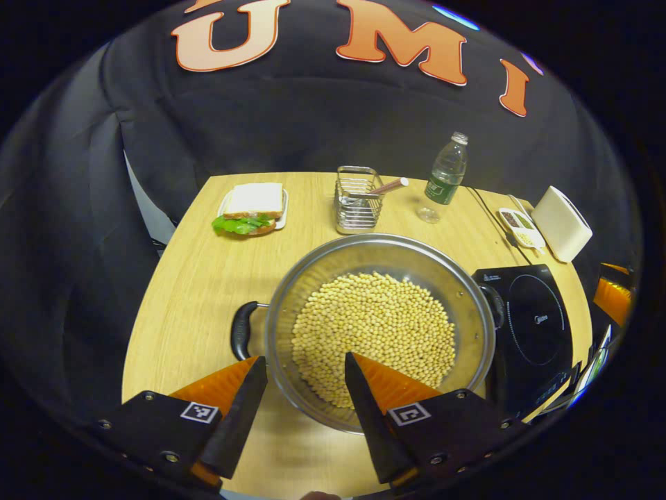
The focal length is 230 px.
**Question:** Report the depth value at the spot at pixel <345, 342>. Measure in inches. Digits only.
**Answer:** 10.1

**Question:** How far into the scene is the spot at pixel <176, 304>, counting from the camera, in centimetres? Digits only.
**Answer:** 27.2

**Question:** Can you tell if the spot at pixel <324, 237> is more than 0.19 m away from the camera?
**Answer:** Yes

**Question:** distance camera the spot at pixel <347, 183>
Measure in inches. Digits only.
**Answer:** 16.8

